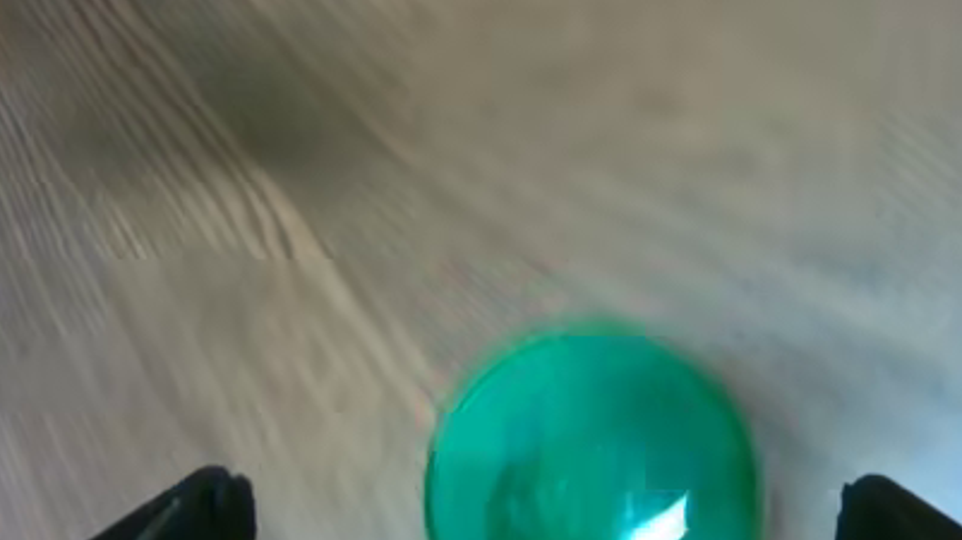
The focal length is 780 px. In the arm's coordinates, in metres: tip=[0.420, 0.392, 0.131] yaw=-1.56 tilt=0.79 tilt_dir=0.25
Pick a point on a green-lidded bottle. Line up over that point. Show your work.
Green-lidded bottle: pixel (593, 478)
Spot straight below the gripper: (627, 507)
Error right in the image ≈ -0.006 m
Error up in the image ≈ 0.005 m
Image right, in the arm's axes = (cos(yaw), sin(yaw)) = (cos(-1.56), sin(-1.56)) = (0.011, -1.000)
Image up, in the arm's axes = (-sin(yaw), cos(yaw)) = (1.000, 0.011)
Move = error right × image right + error up × image up = -0.006 × (0.011, -1.000) + 0.005 × (1.000, 0.011) = (0.005, 0.006) m
New position = tip + move = (0.420, 0.392) + (0.005, 0.006) = (0.425, 0.398) m
Distance to move = √(0.005² + 0.006²) = 0.008 m
Lined up before the move (within 0.02 m)? 0.008 < 0.02, so yes
